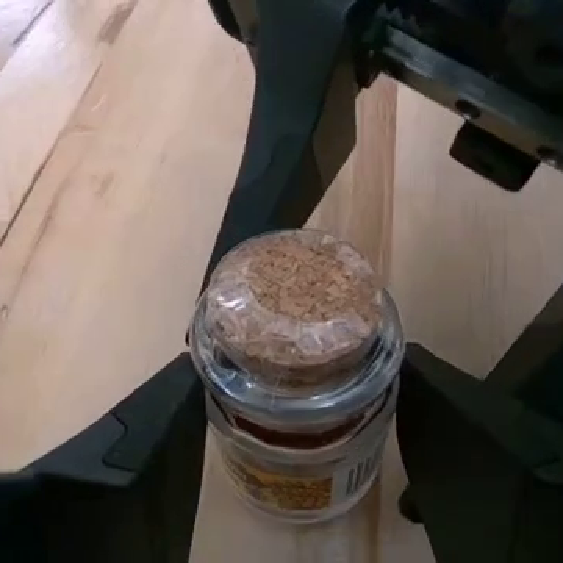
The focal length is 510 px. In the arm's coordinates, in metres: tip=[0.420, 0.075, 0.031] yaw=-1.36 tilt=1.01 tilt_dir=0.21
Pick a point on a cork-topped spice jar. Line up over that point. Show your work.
Cork-topped spice jar: at (297, 338)
Spot straight below the gripper: (302, 369)
Error right in the picture ≈ -0.003 m
Error up in the picture ≈ -0.011 m, ignoring height (the point only appears above the landing spot because of the viewpoint)
Picture right, in the arm's axes = (cos(yaw), sin(yaw)) = (cos(-1.36), sin(-1.36)) = (0.209, -0.978)
Picture up, in the arm's axes = (-sin(yaw), cos(yaw)) = (0.978, 0.209)
Move = error right * picture right + error up * picture up = -0.003 * (0.209, -0.978) + (-0.011) * (0.978, 0.209) = (-0.011, 0.001) m
New position = tip + move = (0.420, 0.075) + (-0.011, 0.001) = (0.409, 0.076) m
Distance to move = sqrt((-0.011)^2 + 0.001^2) = 0.011 m
Lined up before the move (within 0.02 m)? 0.011 < 0.02, so yes
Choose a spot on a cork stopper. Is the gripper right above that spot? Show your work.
Cork stopper: at (294, 299)
Spot straight below the gripper: (302, 369)
Error right in the picture ≈ -0.004 m
Error up in the picture ≈ -0.003 m
Picture right, in the arm's axes = (cos(yaw), sin(yaw)) = (cos(-1.36), sin(-1.36)) = (0.209, -0.978)
Picture up, in the arm's axes = (-sin(yaw), cos(yaw)) = (0.978, 0.209)
Move = error right * picture right + error up * picture up = -0.004 * (0.209, -0.978) + (-0.003) * (0.978, 0.209) = (-0.004, 0.003) m
New position = tip + move = (0.420, 0.075) + (-0.004, 0.003) = (0.416, 0.078) m
Distance to move = sqrt((-0.004)^2 + 0.003^2) = 0.005 m
Lined up (within 0.02 m)? 0.005 < 0.02, so yes
